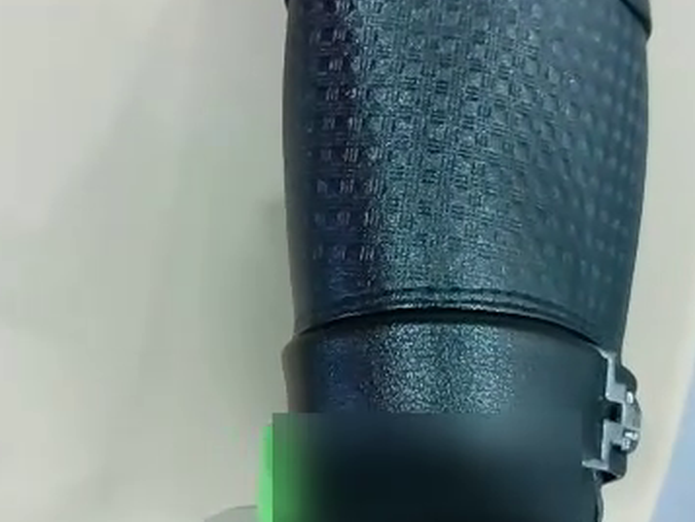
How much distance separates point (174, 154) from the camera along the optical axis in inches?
7.40

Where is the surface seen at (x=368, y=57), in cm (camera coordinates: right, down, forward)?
(0.4, -3.9, 13.0)

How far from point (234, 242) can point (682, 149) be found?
13.1 cm

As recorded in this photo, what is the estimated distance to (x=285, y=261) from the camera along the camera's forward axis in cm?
20.0

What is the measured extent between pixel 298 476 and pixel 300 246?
5.1cm

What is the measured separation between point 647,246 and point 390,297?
0.349 ft

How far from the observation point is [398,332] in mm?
124

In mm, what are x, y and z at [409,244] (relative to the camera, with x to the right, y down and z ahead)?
(11, -3, 127)

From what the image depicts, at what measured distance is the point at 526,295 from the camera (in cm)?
12.7

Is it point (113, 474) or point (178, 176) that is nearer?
point (178, 176)

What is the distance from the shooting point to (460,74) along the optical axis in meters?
0.127

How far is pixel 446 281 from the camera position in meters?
0.125

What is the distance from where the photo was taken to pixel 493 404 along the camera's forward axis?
0.392 ft

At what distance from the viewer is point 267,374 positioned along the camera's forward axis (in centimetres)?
21.7

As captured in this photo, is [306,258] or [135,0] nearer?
[306,258]

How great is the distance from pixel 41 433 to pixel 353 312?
15.9 cm

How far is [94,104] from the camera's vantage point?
0.597 ft

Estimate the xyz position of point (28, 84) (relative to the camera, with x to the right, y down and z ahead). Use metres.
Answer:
(-0.089, -0.050, 0.180)

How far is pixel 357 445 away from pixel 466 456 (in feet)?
0.052

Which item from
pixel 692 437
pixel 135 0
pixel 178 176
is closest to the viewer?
pixel 135 0

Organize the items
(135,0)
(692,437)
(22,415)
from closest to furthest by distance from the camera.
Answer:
(135,0) < (22,415) < (692,437)

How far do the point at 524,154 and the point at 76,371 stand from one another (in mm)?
162

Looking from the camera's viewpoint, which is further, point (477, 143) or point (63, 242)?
point (63, 242)
